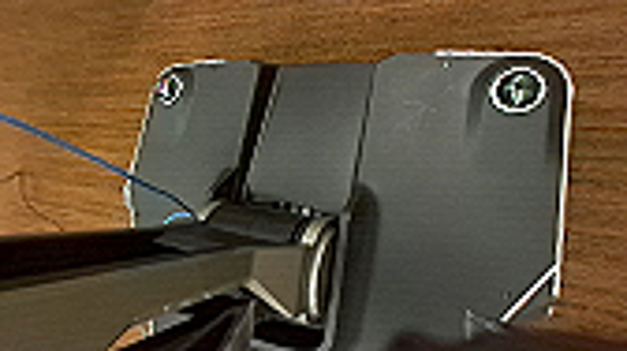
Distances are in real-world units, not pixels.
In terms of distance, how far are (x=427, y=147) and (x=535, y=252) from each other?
0.165 meters

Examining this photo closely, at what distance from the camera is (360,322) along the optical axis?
404mm

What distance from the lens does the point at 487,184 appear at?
39.6 cm

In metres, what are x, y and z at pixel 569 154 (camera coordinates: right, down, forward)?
(0.310, -0.024, 0.407)

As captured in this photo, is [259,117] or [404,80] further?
[259,117]

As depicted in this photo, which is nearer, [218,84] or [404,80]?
[404,80]

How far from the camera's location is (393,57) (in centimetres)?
46.7

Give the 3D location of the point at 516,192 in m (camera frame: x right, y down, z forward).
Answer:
(0.232, 0.020, 0.383)

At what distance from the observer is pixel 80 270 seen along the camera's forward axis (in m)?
0.173

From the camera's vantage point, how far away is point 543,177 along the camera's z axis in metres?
0.374

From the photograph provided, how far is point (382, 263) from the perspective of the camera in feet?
1.350

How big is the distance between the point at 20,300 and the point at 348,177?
38.4 cm

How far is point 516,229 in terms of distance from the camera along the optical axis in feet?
1.237

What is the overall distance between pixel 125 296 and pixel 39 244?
0.082m

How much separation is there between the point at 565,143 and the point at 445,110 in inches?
5.21

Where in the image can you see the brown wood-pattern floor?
(83, 57)

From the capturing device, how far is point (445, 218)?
40.5cm

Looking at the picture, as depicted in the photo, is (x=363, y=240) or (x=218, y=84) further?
(x=218, y=84)
